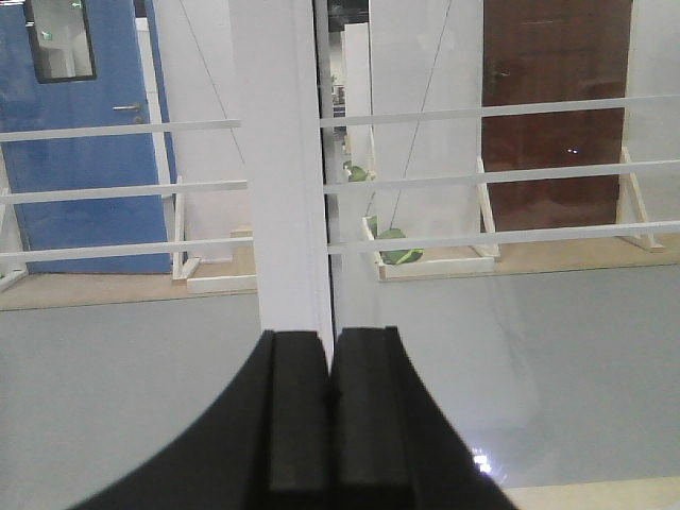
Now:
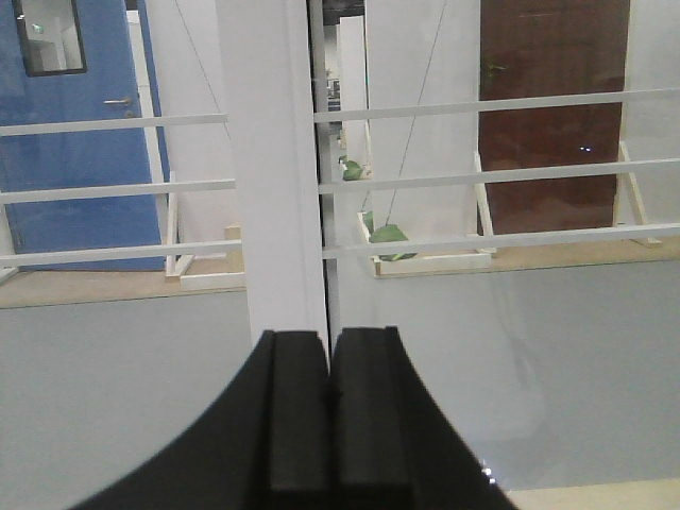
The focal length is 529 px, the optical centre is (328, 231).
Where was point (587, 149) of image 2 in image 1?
[589, 152]
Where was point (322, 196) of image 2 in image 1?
[327, 195]
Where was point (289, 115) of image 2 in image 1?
[295, 120]
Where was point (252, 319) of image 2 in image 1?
[262, 320]
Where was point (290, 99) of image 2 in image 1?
[296, 104]
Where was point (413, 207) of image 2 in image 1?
[417, 211]
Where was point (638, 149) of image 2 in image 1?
[639, 152]
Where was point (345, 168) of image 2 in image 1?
[350, 173]
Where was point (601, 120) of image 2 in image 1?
[603, 125]
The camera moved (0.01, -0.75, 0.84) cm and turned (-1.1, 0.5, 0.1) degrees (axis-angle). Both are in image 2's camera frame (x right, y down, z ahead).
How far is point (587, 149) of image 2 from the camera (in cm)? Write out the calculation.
In image 1: (589, 152)
Lens distortion: small
Corrected for the turn = (589, 152) rotated by (1.1, -0.5, -0.1) degrees = (584, 141)
Parallax in y = 141 - 149 = -8 px, too small to triangulate
Estimated depth ~ 50.7 cm
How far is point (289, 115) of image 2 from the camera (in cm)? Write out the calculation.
In image 1: (295, 120)
Lens distortion: small
Corrected for the turn = (295, 120) rotated by (1.1, -0.5, -0.1) degrees = (290, 109)
Parallax in y = 109 - 115 = -6 px, too small to triangulate
Estimated depth ~ 48.0 cm
